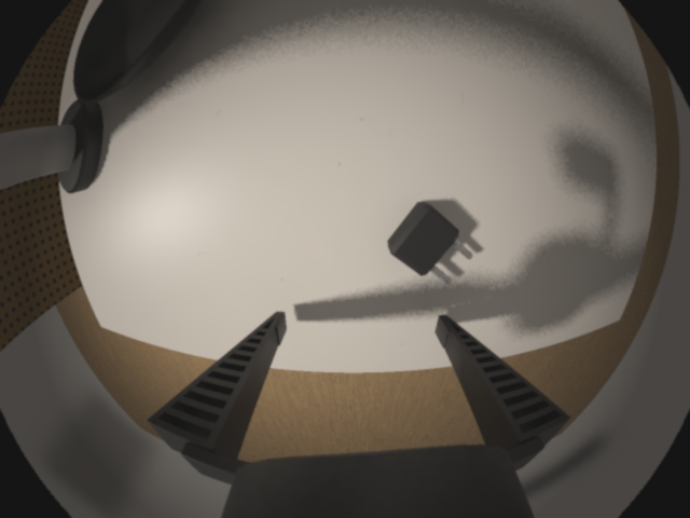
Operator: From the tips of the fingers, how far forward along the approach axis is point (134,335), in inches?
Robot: about 0.6 in
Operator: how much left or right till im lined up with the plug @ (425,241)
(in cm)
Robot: 2.9 cm to the right
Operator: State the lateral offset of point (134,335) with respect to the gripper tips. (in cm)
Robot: 24.9 cm to the left
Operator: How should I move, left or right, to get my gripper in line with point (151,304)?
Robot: left
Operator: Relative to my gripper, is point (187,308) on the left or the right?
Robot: left
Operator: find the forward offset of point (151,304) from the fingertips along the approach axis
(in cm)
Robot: about 1.1 cm
